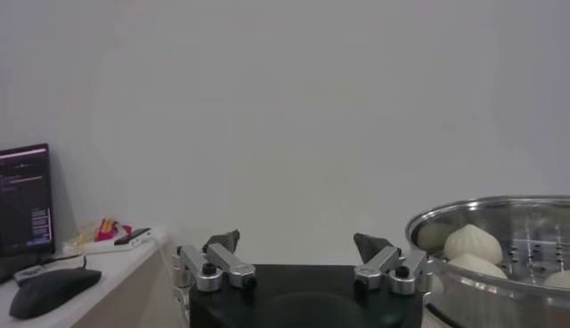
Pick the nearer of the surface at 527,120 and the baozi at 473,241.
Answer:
The baozi at 473,241
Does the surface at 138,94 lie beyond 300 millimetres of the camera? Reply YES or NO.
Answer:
YES
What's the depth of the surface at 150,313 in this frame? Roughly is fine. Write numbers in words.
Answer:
Seven hundred twenty-seven millimetres
